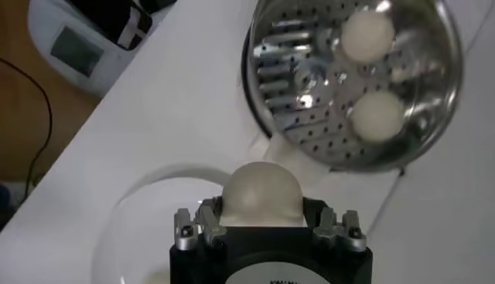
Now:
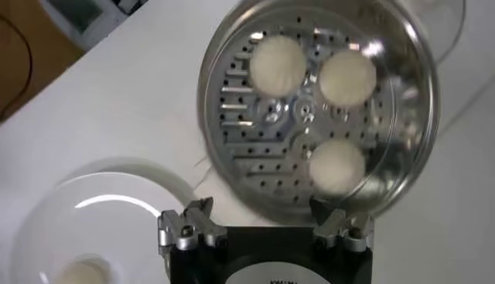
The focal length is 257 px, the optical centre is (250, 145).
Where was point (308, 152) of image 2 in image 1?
[350, 109]
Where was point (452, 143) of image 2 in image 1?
[465, 85]
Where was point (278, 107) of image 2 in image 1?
[312, 76]
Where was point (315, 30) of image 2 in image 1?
[327, 1]
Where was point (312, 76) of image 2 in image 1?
[334, 41]
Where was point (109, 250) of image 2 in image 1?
hidden
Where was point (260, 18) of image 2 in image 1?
out of view
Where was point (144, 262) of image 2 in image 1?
hidden
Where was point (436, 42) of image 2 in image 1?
out of view
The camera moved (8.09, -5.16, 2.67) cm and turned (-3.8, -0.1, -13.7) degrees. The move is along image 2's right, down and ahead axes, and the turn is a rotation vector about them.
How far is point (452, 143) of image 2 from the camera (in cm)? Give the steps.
Match in image 1: (465, 85)
Lens distortion: small
Corrected for the turn = (465, 85) rotated by (3.8, 0.1, 13.7) degrees = (478, 121)
Shift in x = 478 - 452 = 26 px
Pixels from centre = 478 - 250 = 228 px
Depth = (focal length * move right - pixels from centre * move ahead) / shift = (257 * 8.09 - 228 * 2.67) / 26 = (2079.13 - 608.76) / 26 = 1470.37 / 26 = 56.6 cm
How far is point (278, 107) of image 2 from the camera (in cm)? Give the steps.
Match in image 1: (312, 76)
Lens distortion: small
Corrected for the turn = (312, 76) rotated by (3.8, 0.1, 13.7) degrees = (331, 75)
Shift in x = 331 - 278 = 53 px
Pixels from centre = 331 - 250 = 81 px
Depth = (focal length * move right - pixels from centre * move ahead) / shift = (257 * 8.09 - 81 * 2.67) / 53 = (2079.13 - 216.27) / 53 = 1862.86 / 53 = 35.1 cm
